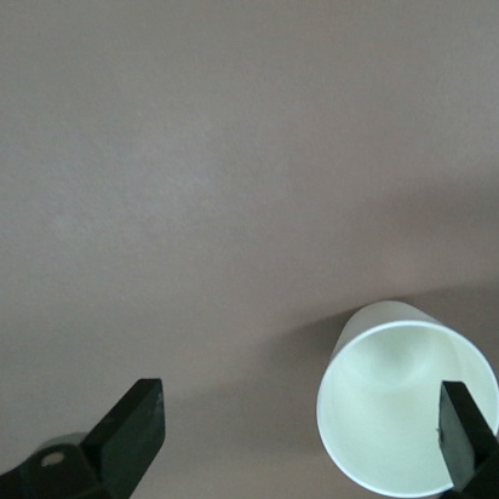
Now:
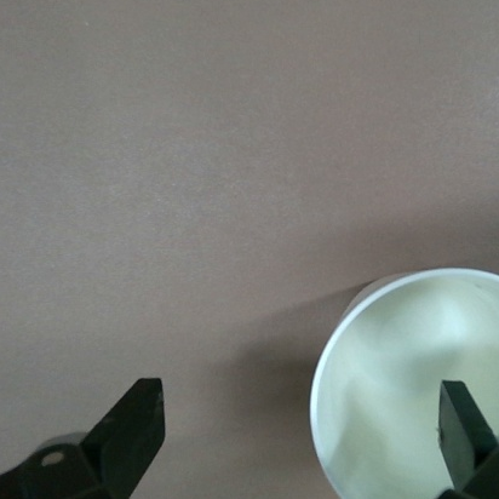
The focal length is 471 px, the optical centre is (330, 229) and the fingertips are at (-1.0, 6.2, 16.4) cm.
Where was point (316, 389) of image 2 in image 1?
[321, 400]
